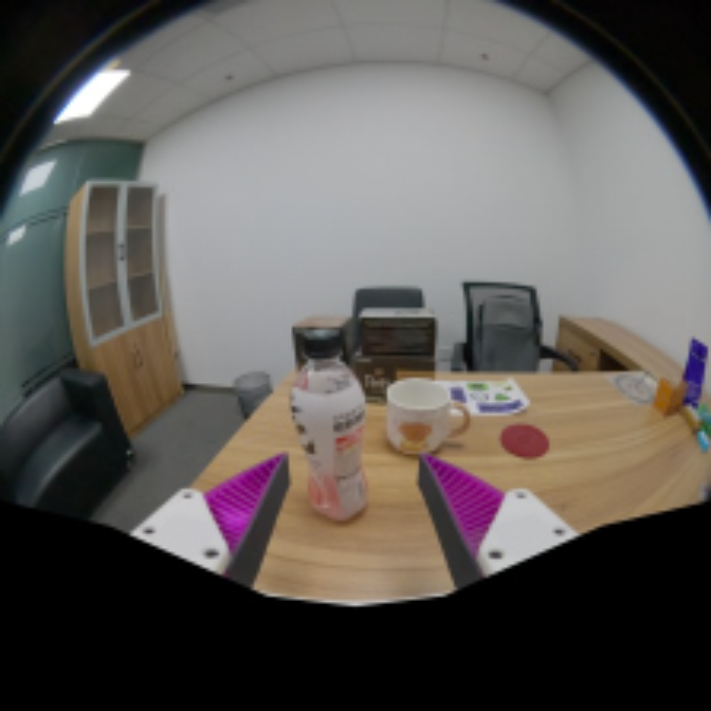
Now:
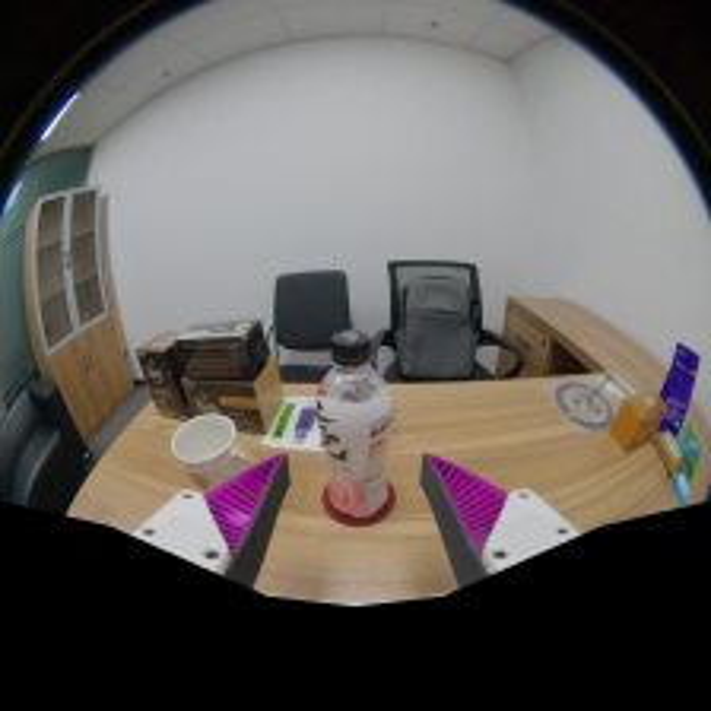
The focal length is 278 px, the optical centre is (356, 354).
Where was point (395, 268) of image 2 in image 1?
[468, 287]
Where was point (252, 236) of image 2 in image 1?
[327, 250]
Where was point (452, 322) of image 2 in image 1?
[520, 336]
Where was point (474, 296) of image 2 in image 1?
[535, 315]
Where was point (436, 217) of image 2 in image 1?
[496, 243]
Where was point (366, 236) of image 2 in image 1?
[436, 258]
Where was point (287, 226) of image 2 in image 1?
[362, 244]
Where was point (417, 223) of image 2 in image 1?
[480, 248]
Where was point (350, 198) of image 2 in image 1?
[422, 221]
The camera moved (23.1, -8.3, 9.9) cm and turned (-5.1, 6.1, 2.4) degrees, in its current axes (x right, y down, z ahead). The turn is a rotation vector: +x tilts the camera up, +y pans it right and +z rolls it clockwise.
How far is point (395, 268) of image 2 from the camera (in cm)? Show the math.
In image 1: (468, 287)
Lens distortion: too large to triangulate
Depth ≈ 119.2 cm
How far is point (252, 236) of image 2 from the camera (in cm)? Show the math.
In image 1: (327, 250)
Lens distortion: too large to triangulate
Depth ≈ 145.1 cm
